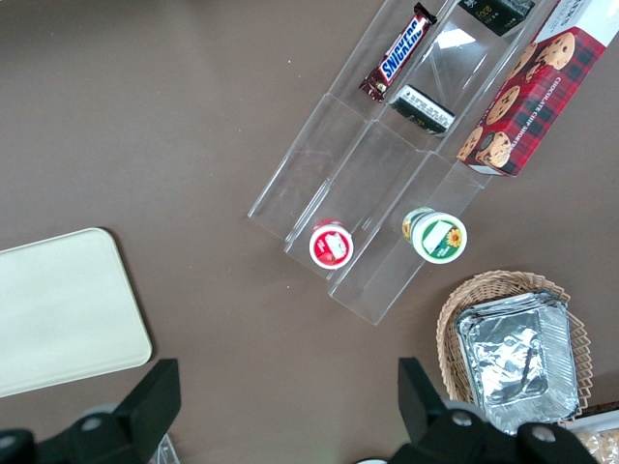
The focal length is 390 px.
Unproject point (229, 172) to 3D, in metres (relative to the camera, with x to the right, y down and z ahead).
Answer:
(-0.133, -0.088, 0.593)

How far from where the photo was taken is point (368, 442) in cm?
67.1

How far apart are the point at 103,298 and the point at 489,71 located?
0.683 meters

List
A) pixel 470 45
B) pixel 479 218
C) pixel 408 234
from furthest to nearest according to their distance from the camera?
pixel 479 218 → pixel 470 45 → pixel 408 234

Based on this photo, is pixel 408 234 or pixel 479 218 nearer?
pixel 408 234

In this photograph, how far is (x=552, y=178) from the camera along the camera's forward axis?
0.583 metres

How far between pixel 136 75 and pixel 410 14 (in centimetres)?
40.5

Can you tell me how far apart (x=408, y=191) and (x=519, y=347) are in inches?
11.31

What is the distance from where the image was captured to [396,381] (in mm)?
680

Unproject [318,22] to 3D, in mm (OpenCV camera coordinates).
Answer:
(5, -296, 552)

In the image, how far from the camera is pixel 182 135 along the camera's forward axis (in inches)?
22.97

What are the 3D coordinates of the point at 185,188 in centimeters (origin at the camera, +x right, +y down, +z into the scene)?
(-20.3, -6.3, 59.9)

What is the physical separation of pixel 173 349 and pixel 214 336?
0.081m

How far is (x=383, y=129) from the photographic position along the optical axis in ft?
1.898

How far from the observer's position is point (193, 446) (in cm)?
68.0

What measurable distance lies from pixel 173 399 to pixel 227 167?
0.487 m

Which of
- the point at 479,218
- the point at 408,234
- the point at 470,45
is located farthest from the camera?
the point at 479,218

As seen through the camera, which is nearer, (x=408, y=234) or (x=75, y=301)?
(x=408, y=234)

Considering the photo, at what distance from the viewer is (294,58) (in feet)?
1.844

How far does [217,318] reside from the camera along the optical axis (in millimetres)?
636

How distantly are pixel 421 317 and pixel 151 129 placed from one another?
0.519 metres

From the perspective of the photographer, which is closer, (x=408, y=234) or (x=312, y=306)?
(x=408, y=234)

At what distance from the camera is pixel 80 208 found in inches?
23.90
